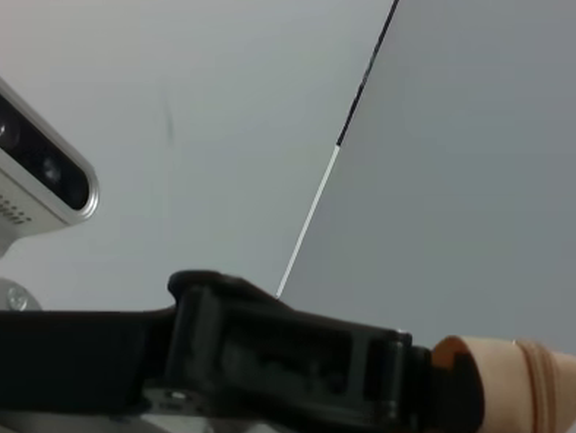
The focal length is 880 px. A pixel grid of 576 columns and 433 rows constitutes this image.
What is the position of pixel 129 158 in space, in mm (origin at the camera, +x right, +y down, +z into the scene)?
(-140, -51, 793)

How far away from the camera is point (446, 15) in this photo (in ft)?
2.66

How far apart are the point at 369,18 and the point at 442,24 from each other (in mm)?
92

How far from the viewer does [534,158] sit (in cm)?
66.1

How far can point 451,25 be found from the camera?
0.80 m

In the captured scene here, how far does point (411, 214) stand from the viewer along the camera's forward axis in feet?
2.44

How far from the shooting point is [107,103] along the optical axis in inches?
30.83

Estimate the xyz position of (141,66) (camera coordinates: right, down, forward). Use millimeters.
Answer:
(-129, -132, 794)

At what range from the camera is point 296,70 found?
85.0 centimetres

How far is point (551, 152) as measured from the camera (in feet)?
2.13

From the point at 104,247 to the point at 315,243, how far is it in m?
0.19

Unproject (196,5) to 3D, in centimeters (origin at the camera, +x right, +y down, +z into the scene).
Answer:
(-8.2, -19.2, 81.3)

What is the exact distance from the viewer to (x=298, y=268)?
835mm

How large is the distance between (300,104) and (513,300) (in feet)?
1.05

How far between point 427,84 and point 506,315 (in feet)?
0.84

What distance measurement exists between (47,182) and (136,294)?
21.42 inches

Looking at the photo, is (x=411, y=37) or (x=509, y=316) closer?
(x=509, y=316)

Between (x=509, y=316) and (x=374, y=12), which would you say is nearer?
(x=509, y=316)

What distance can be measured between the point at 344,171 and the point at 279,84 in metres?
0.10

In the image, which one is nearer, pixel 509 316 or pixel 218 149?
pixel 509 316

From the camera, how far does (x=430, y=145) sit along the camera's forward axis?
75.8cm
